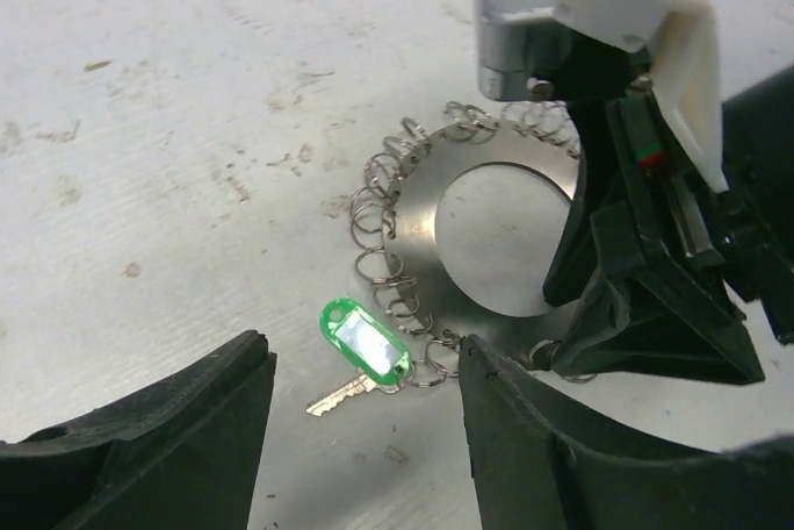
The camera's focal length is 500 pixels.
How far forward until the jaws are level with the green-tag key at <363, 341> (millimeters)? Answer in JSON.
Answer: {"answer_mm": 48}
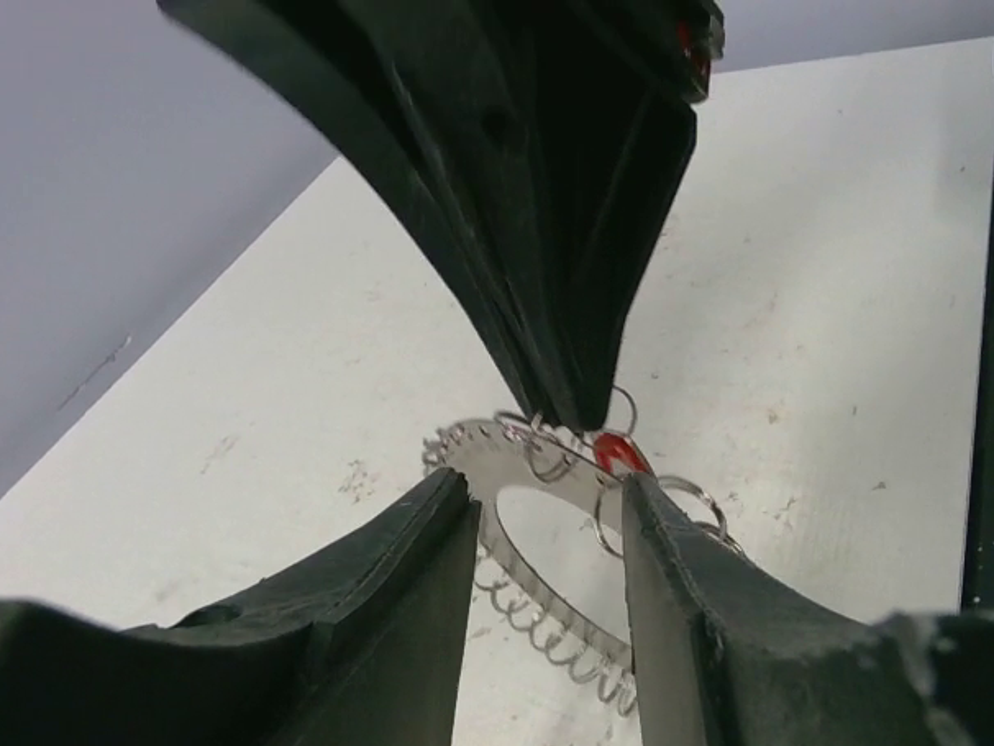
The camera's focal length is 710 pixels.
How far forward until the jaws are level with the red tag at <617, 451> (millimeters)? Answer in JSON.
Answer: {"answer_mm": 23}
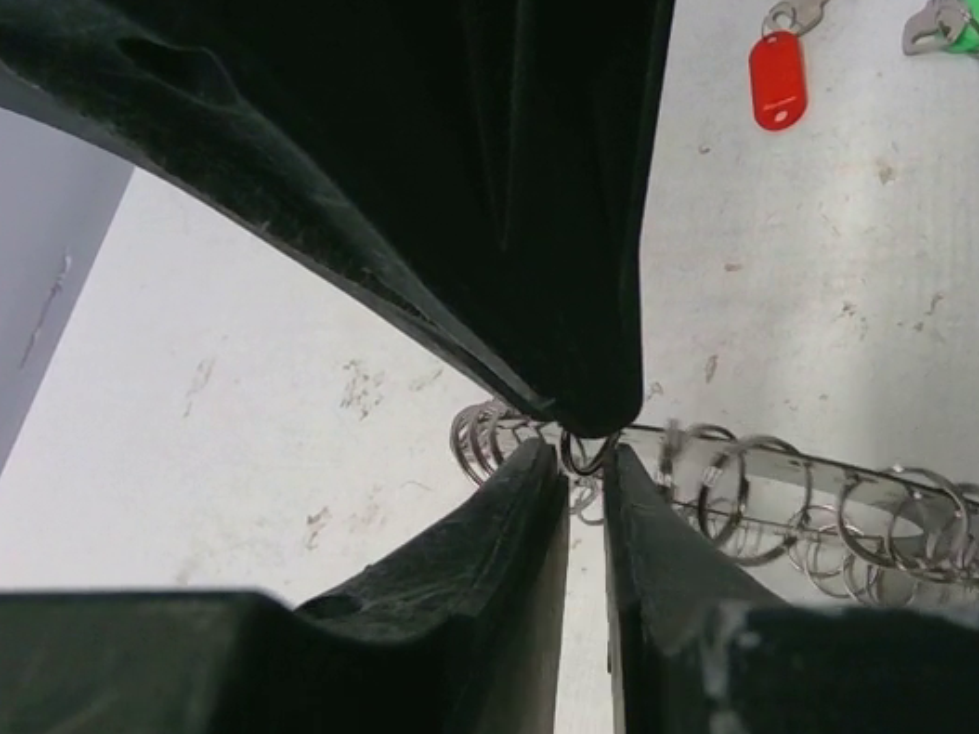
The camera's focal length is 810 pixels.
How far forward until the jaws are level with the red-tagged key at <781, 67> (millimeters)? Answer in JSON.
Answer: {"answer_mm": 226}
